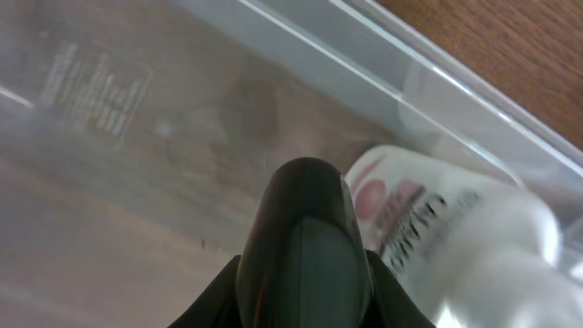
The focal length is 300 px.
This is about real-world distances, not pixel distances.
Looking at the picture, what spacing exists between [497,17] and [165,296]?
10.23 inches

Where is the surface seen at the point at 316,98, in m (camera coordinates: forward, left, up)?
(0.167, -0.016, 0.036)

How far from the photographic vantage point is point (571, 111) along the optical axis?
18.9 centimetres

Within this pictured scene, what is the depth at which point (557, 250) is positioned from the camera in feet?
0.282

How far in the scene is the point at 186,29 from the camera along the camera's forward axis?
152mm

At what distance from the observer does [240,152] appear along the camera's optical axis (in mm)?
169

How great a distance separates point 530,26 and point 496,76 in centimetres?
3.4

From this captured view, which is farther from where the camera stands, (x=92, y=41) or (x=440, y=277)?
(x=92, y=41)

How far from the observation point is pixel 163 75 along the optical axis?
0.155 m

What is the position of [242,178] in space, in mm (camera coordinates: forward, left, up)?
(172, 27, -9)

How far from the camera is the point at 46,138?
15.5cm

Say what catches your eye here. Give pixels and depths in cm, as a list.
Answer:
- white bottle (455, 219): 9.0 cm

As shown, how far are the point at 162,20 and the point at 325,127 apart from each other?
0.103 m

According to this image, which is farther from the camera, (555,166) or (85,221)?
(555,166)

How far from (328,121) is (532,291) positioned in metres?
0.121

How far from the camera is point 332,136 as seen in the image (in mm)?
173

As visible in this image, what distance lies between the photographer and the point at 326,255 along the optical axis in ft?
0.207

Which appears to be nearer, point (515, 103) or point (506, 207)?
point (506, 207)
